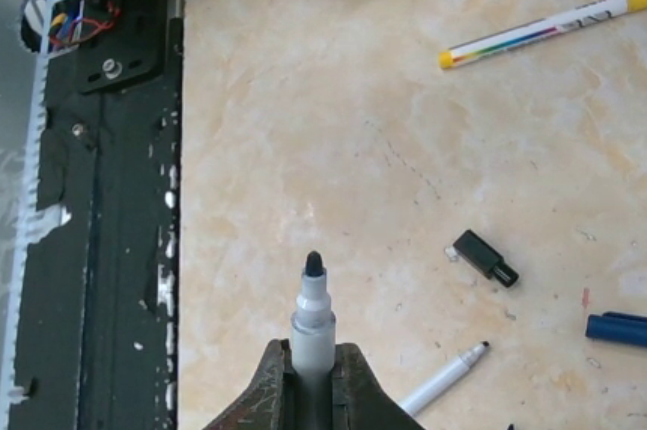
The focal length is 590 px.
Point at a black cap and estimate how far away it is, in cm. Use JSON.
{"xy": [485, 257], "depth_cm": 28.5}
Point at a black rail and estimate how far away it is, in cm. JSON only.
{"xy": [104, 209], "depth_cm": 39.0}
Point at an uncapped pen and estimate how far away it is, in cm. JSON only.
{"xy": [313, 296], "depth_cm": 11.4}
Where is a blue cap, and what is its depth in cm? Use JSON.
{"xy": [638, 334], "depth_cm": 25.4}
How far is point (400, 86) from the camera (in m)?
0.344
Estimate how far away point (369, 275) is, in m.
0.316
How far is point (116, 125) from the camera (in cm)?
41.0
